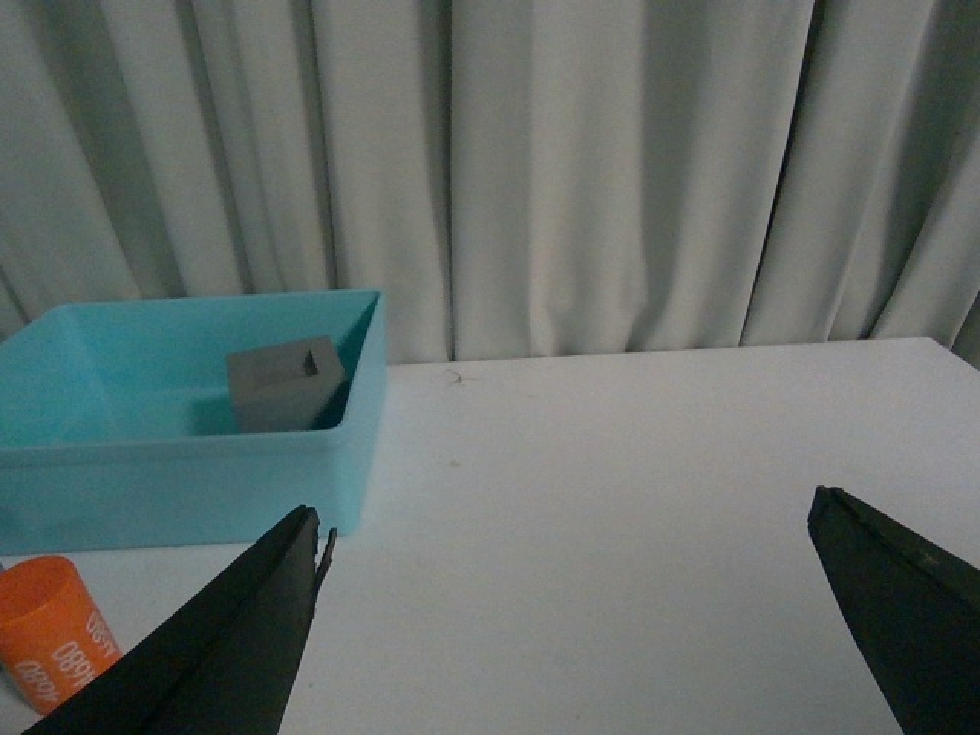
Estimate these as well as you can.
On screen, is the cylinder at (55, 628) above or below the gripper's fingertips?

In the photo, the cylinder at (55, 628) is below the gripper's fingertips.

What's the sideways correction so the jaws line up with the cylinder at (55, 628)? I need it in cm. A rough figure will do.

The lateral offset of the cylinder at (55, 628) from the gripper fingertips is 24 centimeters to the left.

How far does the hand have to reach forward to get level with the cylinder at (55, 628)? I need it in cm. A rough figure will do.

The axial distance from the jaws to the cylinder at (55, 628) is 13 centimeters.

